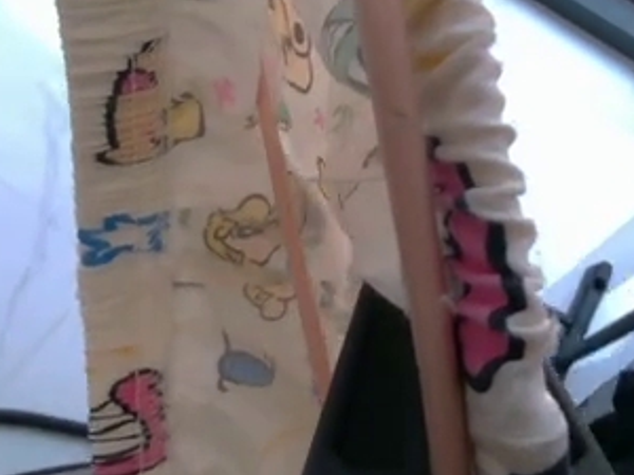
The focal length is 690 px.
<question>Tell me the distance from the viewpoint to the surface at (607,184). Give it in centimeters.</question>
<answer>112.0 centimetres</answer>
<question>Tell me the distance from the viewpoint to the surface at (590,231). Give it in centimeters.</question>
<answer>109.6 centimetres</answer>
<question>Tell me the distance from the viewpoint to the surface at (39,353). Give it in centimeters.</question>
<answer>103.1 centimetres</answer>
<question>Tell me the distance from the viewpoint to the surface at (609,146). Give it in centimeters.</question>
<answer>114.0 centimetres</answer>
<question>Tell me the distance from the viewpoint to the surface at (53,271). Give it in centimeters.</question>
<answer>106.7 centimetres</answer>
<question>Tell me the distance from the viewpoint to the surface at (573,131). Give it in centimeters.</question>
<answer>114.6 centimetres</answer>
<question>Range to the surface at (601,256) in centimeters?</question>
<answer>108.5 centimetres</answer>
